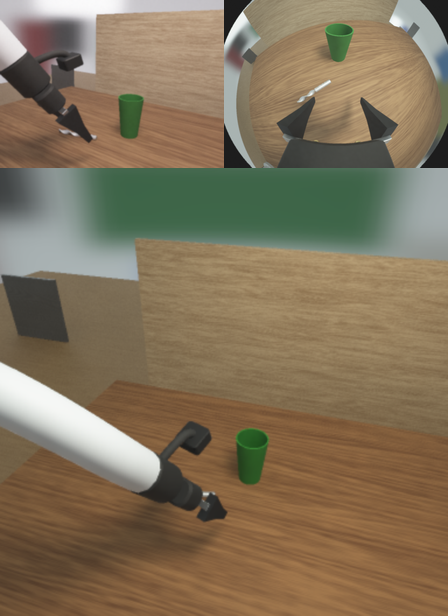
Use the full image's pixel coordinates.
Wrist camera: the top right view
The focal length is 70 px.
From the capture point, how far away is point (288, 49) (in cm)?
25.9

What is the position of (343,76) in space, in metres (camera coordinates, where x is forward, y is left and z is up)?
(0.213, -0.021, 0.022)

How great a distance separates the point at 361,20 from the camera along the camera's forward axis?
0.35 meters

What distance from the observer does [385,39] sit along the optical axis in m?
0.29

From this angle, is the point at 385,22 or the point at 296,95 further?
the point at 385,22

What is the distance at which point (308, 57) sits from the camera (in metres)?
0.24

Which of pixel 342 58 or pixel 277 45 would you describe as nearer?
pixel 342 58

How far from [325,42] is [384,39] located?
1.031 ft

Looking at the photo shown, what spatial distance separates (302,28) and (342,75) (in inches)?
23.59

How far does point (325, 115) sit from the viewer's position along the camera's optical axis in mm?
179

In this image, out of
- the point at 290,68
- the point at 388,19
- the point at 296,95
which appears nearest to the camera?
the point at 296,95

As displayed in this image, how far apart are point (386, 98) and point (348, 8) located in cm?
73.0

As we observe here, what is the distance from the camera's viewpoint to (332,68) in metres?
0.22

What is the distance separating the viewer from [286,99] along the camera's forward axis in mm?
190

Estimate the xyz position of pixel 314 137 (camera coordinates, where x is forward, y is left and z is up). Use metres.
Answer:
(0.157, 0.058, -0.146)

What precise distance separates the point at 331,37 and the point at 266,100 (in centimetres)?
30.2

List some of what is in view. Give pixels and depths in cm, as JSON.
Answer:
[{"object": "cup", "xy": [338, 41], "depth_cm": 14.0}]

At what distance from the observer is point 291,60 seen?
0.24m
